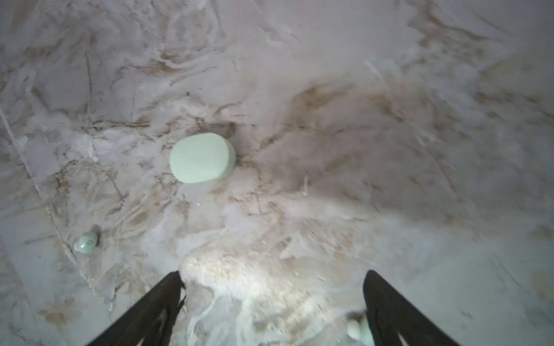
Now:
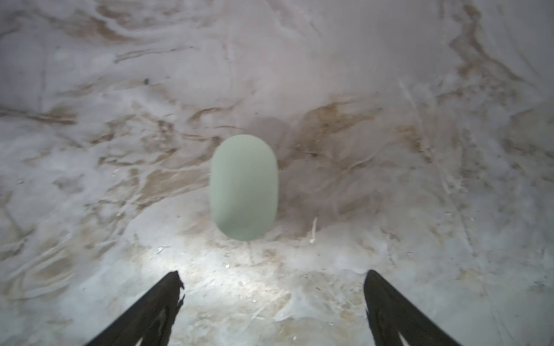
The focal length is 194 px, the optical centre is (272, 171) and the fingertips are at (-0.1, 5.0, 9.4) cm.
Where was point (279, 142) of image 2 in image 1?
[274, 121]
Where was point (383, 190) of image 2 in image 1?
[361, 148]
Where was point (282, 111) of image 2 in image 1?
[275, 99]
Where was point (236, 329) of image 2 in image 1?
[252, 264]
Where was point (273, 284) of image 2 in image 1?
[277, 229]
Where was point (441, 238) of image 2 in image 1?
[422, 186]
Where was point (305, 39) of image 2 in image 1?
[289, 45]
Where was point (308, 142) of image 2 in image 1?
[296, 118]
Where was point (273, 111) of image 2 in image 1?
[269, 100]
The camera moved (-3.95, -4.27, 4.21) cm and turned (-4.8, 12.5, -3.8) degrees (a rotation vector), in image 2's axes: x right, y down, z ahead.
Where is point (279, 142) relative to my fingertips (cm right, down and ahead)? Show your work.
In image 1: (274, 121)
Lens distortion: small
With the camera's turn undone = (274, 121) rotated by (4.8, -12.5, 3.8) degrees = (235, 101)
Shift in x = 235 - 279 = -44 px
Pixels from centre = 235 - 272 = -37 px
Depth = (focal length × move right - pixels from centre × move ahead) / shift = (194 × (-3.95) - (-37) × 4.21) / (-44) = (-766.3 - (-155.77)) / (-44) = -610.53 / (-44) = 13.9 cm
Right of the camera = (x - centre x) × depth / focal length = (279 - 272) × 13.9 / 194 = 0.5 cm
Down from the camera = (y - centre y) × depth / focal length = (142 - 171) × 13.9 / 194 = -2.1 cm
From the fingertips = (right, down, depth) - fingertips = (0.5, -2.1, 13.9) - (-0.1, 5.0, 9.4) = (0.6, -7.1, 4.5) cm
Between the fingers? no
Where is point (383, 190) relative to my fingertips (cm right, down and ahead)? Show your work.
In image 1: (361, 148)
Lens distortion: small
With the camera's turn undone = (361, 148) rotated by (4.8, -12.5, 3.8) degrees = (316, 138)
Shift in x = 316 - 383 = -67 px
Pixels from centre = 316 - 272 = 44 px
Depth = (focal length × move right - pixels from centre × move ahead) / shift = (194 × (-3.95) - 44 × 4.21) / (-67) = (-766.3 - 185.24) / (-67) = -951.54 / (-67) = 14.2 cm
Right of the camera = (x - centre x) × depth / focal length = (383 - 272) × 14.2 / 194 = 8.1 cm
Down from the camera = (y - centre y) × depth / focal length = (190 - 171) × 14.2 / 194 = 1.4 cm
From the fingertips = (right, down, depth) - fingertips = (8.1, 1.4, 14.2) - (-0.1, 5.0, 9.4) = (8.2, -3.6, 4.8) cm
Between the fingers? no
